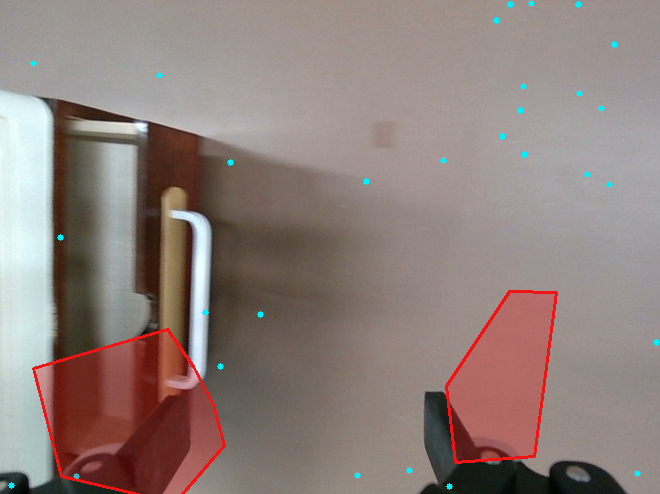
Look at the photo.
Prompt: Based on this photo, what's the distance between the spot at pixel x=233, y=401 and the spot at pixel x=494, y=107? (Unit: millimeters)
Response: I'd say 495 millimeters.

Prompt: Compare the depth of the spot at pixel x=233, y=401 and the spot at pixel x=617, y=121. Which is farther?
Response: The spot at pixel x=233, y=401 lies farther out.

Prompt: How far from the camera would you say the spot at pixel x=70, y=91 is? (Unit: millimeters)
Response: I'd say 532 millimeters.

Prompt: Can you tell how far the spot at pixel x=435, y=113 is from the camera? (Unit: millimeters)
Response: 434 millimeters from the camera.

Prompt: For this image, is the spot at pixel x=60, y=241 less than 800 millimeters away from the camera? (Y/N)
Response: Y.

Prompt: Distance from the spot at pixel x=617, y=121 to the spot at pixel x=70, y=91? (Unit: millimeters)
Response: It's about 655 millimeters.

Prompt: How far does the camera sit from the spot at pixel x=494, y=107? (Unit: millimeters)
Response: It's roughly 421 millimeters from the lens.

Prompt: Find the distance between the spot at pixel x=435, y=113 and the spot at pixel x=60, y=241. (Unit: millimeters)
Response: Roughly 384 millimeters in a straight line.

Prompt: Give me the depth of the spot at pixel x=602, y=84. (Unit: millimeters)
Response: It's about 395 millimeters away.

